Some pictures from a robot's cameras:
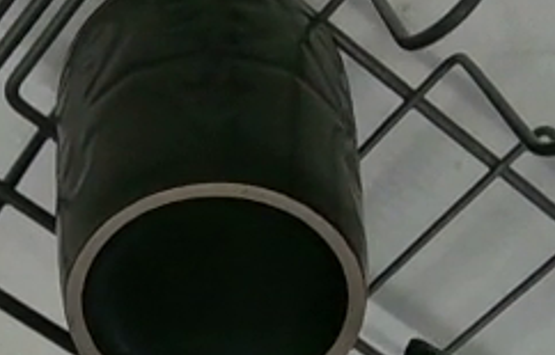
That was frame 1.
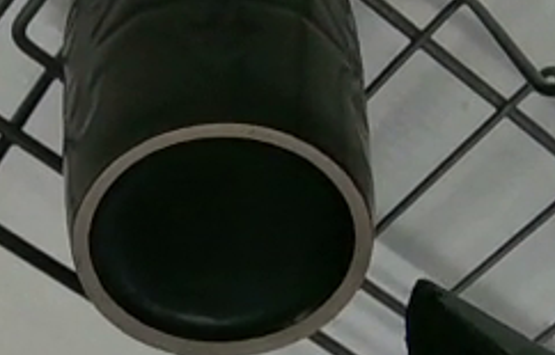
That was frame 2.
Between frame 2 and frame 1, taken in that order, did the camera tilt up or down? up
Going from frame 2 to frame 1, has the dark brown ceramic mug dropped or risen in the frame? dropped
